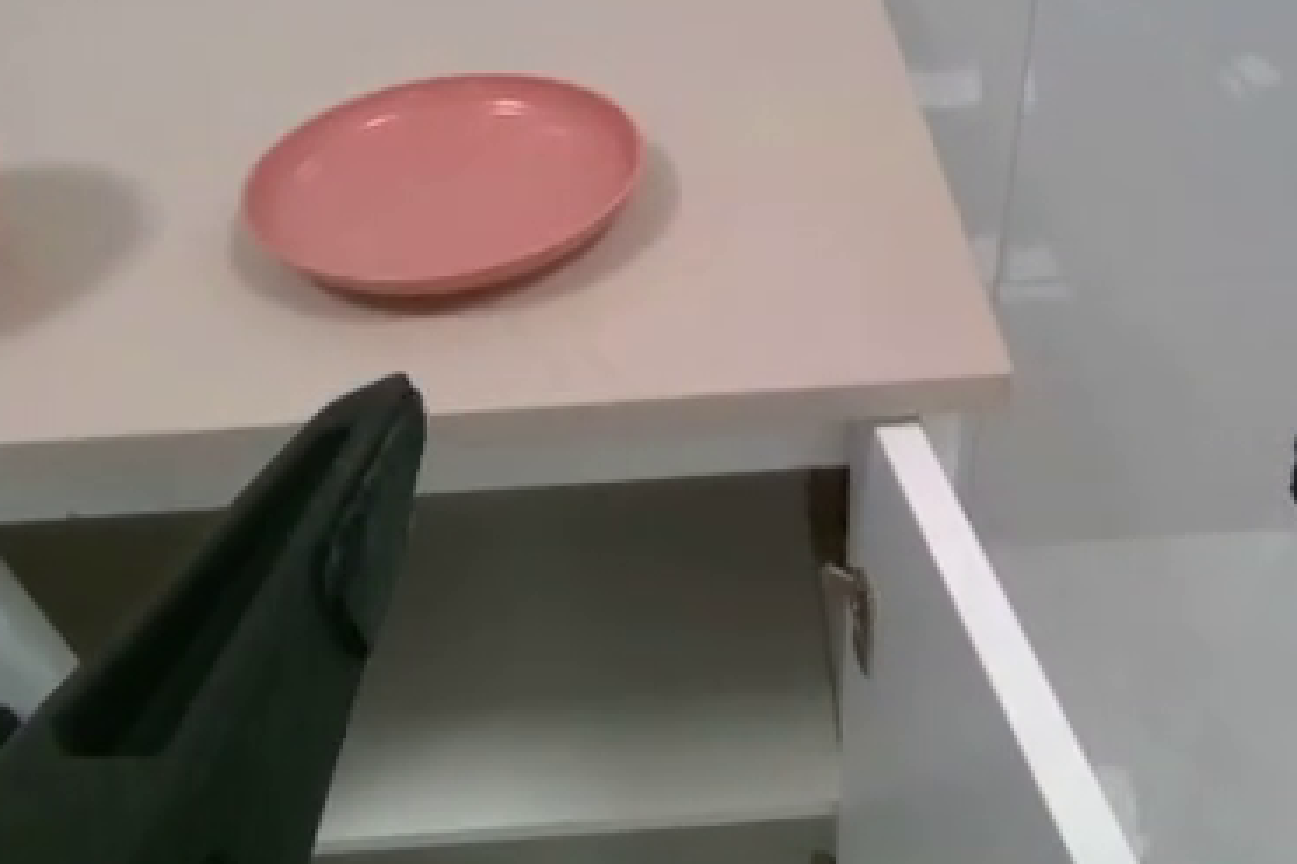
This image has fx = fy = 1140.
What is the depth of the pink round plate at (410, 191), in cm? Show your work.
Real span: about 16.4 cm
Opposite edges: (246, 219), (643, 153)
Span in pixels = sqrt((643 - 246)^2 + (219 - 153)^2) = 402 px
Depth = focal length * real span / span in pixels = 1140 * 16.4 / 402 = 46.5 cm
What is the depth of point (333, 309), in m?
0.444
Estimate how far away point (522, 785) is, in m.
0.686
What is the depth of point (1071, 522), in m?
1.369
